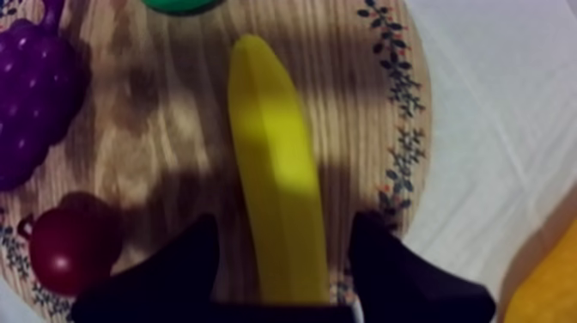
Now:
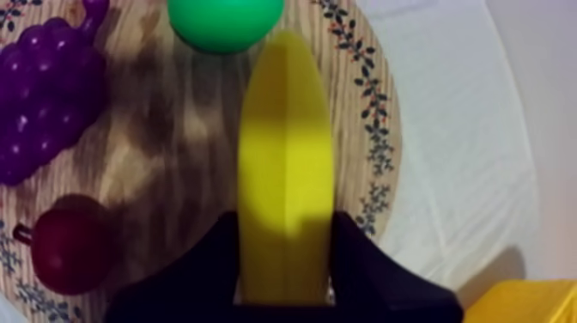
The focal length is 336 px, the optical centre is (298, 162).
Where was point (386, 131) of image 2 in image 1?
[408, 65]
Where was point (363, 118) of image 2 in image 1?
[376, 53]
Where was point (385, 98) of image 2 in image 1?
[399, 27]
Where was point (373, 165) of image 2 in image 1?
[399, 106]
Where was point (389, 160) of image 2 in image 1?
[417, 98]
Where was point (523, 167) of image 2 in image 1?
out of view
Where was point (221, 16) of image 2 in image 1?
out of view
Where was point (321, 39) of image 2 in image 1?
out of view
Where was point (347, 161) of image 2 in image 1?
[365, 106]
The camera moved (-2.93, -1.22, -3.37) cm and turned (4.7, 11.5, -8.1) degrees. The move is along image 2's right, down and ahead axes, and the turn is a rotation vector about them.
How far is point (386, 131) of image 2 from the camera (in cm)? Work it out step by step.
In image 1: (408, 65)
Lens distortion: too large to triangulate
Estimated depth: about 22.7 cm
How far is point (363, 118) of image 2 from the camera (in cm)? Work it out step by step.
In image 1: (376, 53)
Lens distortion: too large to triangulate
Estimated depth: about 22.2 cm
